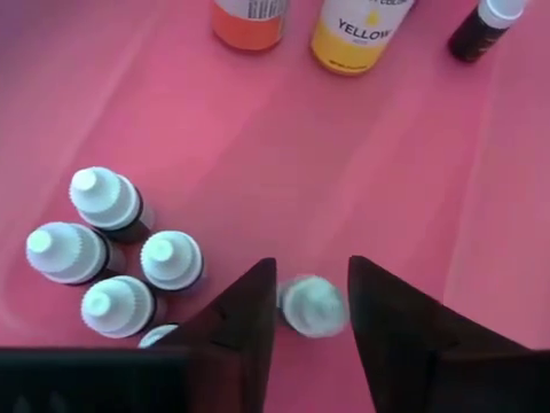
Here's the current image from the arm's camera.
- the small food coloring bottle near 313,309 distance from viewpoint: 0.110 m
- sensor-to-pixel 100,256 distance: 0.114 m
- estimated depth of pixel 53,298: 0.135 m
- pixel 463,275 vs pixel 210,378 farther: pixel 463,275
